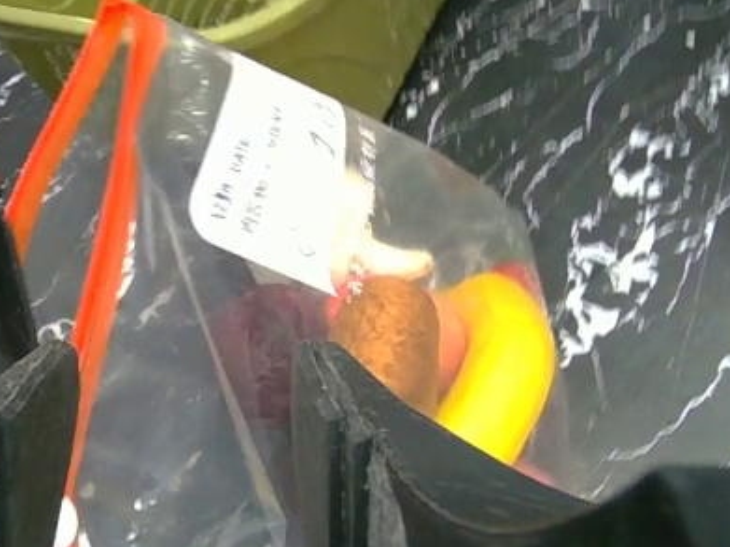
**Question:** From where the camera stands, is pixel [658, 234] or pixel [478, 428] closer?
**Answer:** pixel [478, 428]

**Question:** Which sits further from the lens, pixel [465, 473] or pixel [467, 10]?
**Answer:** pixel [467, 10]

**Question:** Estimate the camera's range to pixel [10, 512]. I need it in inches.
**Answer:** about 4 inches

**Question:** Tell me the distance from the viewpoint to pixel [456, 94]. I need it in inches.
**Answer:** about 20 inches

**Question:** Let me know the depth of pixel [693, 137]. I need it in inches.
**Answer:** about 19 inches

